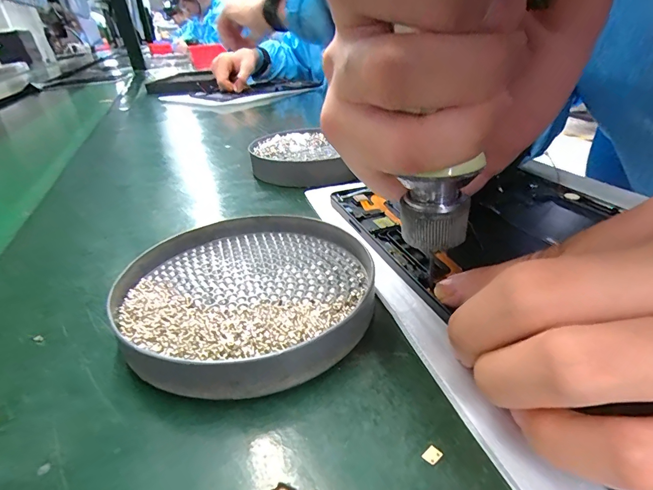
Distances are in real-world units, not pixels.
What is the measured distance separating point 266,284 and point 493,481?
0.117 m

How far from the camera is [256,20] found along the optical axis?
69.8cm

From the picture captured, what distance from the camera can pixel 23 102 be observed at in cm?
117.7

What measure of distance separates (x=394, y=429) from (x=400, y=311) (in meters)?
0.060

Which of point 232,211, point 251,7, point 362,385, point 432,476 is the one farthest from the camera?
point 251,7

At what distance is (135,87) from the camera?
103.2cm

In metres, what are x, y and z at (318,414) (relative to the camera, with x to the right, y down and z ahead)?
(-0.003, 0.057, 0.130)

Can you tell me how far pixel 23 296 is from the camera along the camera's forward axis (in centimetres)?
19.9

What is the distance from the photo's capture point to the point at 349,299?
0.565 ft

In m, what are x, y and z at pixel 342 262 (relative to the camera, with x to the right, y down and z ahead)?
(0.008, 0.009, 0.200)

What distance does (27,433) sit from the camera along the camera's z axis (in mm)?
129

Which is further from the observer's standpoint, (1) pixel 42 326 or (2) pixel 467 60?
(1) pixel 42 326

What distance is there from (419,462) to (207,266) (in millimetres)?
136

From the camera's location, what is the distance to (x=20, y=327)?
7.01 inches

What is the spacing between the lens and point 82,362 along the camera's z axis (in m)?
0.159

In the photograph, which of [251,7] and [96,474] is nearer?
[96,474]

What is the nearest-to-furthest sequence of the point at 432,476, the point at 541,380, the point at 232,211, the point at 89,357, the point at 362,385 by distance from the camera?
the point at 541,380 → the point at 432,476 → the point at 362,385 → the point at 89,357 → the point at 232,211

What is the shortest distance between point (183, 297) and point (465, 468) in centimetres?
13.0

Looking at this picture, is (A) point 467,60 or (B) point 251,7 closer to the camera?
(A) point 467,60

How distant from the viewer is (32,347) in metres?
0.167

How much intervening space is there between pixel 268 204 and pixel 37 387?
18.9 cm

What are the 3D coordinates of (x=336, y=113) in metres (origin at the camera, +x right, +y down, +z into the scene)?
(0.004, -0.048, 0.143)

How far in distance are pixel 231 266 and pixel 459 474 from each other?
13.5 cm
